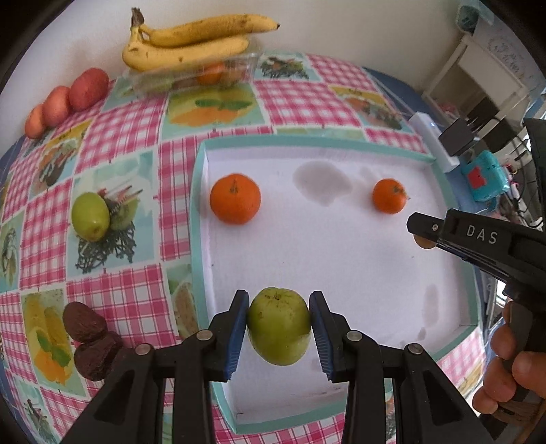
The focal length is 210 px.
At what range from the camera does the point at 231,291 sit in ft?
0.505

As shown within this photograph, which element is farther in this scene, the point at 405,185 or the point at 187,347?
the point at 405,185

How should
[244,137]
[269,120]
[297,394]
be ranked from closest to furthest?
[297,394] → [244,137] → [269,120]

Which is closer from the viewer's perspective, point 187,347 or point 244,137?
point 187,347

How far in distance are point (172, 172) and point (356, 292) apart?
0.202 metres

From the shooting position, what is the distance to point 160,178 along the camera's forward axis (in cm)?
17.3

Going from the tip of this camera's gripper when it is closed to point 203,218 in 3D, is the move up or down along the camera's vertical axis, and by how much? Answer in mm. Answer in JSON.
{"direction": "up", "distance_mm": 52}

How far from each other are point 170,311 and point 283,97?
0.896 ft

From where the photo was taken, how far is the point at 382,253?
0.604ft

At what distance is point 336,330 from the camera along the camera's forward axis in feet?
0.258

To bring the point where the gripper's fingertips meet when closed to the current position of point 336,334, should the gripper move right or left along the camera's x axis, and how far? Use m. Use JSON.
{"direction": "right", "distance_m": 0.025}

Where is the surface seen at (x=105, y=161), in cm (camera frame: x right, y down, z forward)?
(-19.2, -8.9, 16.4)

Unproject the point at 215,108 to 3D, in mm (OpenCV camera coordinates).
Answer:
(-72, -156, 205)

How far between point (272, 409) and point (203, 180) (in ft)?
0.659

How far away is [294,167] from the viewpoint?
19.5 cm

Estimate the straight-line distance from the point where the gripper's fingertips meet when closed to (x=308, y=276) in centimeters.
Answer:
4.5

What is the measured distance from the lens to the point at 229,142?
0.165m

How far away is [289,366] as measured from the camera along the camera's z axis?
5.66 inches

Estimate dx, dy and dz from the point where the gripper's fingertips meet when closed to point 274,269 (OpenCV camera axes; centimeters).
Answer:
(-0.1, -1.2, 3.3)

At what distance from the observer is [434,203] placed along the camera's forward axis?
0.221m

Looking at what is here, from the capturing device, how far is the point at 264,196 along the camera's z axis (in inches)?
7.11

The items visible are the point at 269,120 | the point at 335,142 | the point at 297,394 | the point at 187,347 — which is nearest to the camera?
the point at 187,347

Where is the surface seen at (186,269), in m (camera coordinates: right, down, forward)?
(-0.072, 0.023, 0.156)

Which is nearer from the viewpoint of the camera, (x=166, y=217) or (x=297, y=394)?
(x=297, y=394)

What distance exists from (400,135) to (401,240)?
0.171 meters

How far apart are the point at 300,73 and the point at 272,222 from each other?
28.2 centimetres

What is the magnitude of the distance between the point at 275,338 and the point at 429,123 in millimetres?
409
